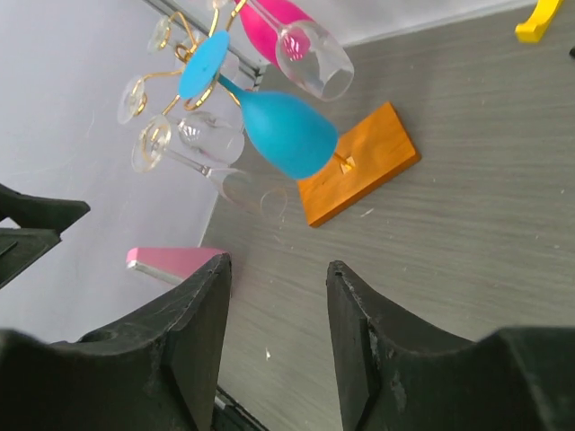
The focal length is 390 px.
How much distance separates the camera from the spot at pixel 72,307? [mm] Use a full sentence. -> The depth of the spot at pixel 72,307 is 814 mm.
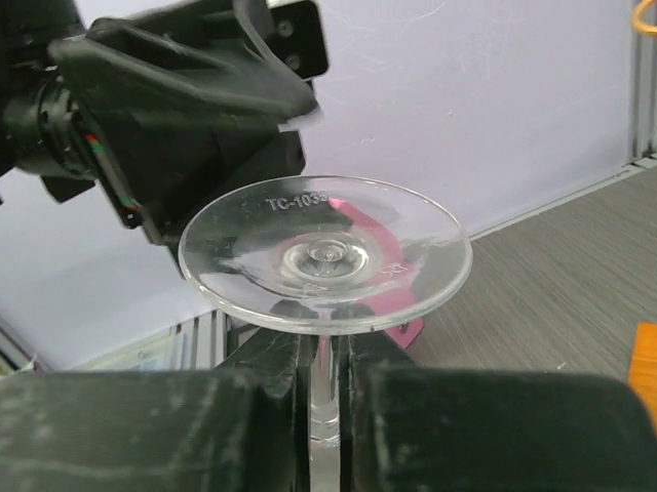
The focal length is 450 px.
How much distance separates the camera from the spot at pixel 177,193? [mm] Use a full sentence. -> The depth of the spot at pixel 177,193 is 181 mm.
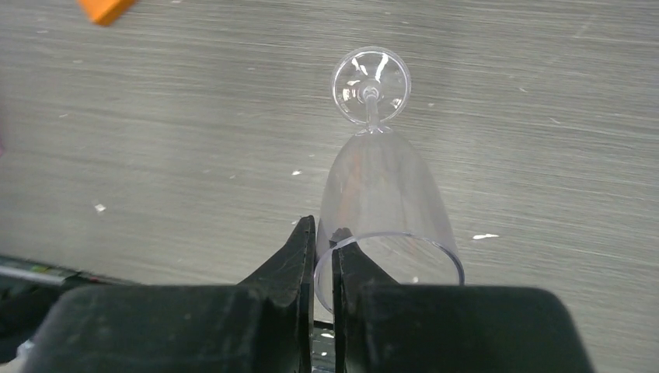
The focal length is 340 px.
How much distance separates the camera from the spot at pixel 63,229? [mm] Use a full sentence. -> The depth of the spot at pixel 63,229 is 466 mm.
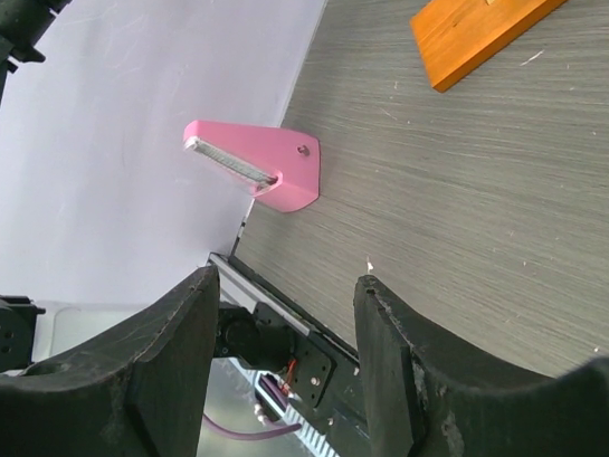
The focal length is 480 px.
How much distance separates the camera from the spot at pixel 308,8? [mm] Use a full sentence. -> The depth of the spot at pixel 308,8 is 868 mm.
